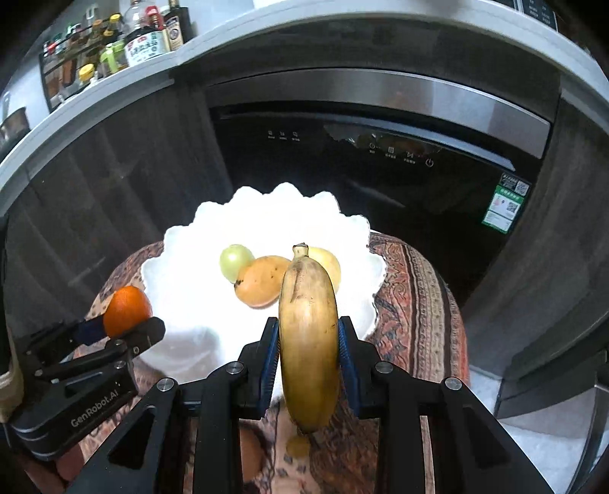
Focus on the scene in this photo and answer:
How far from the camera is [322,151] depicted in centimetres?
35.2

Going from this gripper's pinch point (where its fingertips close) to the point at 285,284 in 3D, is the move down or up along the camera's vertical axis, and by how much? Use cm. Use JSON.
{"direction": "up", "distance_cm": 2.5}

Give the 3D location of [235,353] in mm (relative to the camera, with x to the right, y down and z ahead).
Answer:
(-80, 102, 237)

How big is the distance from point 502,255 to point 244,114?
1.688 feet

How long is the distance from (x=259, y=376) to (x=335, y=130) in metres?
0.34

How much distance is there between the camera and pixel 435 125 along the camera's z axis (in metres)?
0.22

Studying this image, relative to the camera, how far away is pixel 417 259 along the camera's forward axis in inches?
11.61

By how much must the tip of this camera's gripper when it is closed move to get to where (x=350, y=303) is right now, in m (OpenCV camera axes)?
(0.043, 0.005, 0.103)

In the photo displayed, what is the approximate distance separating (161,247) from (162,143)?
234 mm

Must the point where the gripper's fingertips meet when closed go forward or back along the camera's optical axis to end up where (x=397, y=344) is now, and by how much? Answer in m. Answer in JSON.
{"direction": "forward", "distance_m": 0.098}

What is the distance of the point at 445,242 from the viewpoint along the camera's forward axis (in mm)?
333

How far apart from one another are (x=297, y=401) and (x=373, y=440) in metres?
0.14

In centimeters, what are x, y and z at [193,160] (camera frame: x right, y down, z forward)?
(-27.4, -24.3, 47.9)

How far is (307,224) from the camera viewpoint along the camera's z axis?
0.30 meters

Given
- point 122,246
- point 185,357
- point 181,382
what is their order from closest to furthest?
point 181,382, point 185,357, point 122,246

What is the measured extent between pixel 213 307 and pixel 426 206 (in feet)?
1.08

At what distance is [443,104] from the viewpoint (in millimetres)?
192

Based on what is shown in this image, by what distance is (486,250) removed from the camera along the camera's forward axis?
0.29 metres

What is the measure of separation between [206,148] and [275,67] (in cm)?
29.6

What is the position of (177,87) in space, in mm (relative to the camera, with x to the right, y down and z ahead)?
(-282, -380, 346)

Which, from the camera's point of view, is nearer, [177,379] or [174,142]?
[177,379]

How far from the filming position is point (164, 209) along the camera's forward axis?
466 millimetres

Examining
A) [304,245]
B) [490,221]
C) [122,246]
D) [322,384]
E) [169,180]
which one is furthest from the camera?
[169,180]

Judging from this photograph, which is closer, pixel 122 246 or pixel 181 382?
pixel 181 382

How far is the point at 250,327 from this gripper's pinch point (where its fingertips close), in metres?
0.15

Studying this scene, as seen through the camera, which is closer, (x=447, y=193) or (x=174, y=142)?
(x=447, y=193)

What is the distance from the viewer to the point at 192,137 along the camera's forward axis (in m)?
0.45
